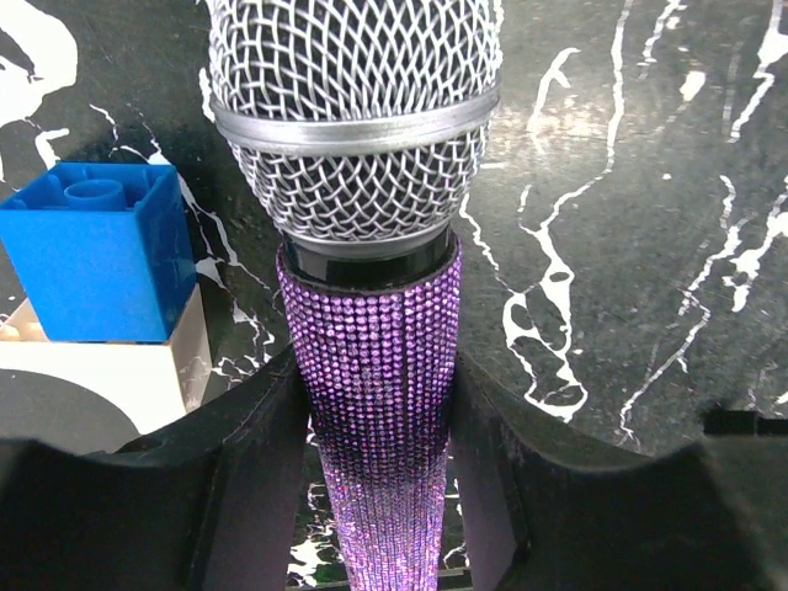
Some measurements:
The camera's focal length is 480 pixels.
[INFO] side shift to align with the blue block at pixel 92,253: 6.7 cm left
